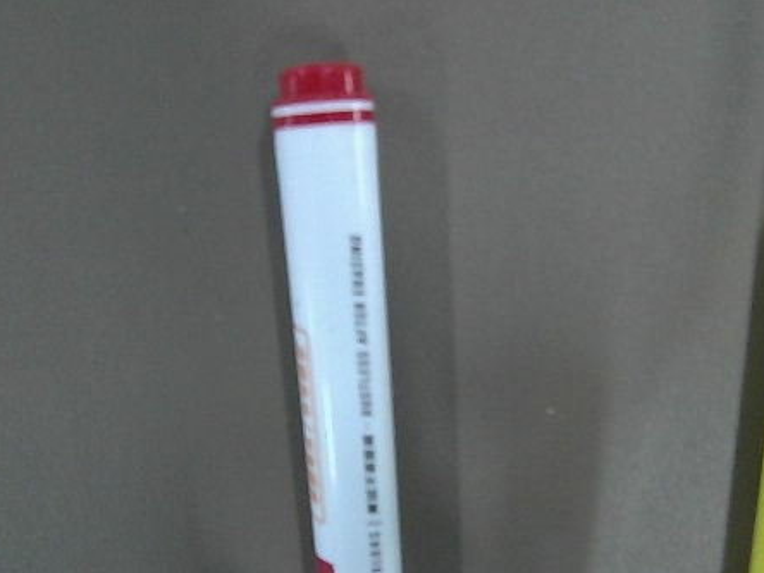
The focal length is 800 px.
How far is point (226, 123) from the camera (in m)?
0.131
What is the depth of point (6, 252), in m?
0.140
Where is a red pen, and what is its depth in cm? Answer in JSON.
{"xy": [331, 405], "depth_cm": 12.8}
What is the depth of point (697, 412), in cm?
13.9
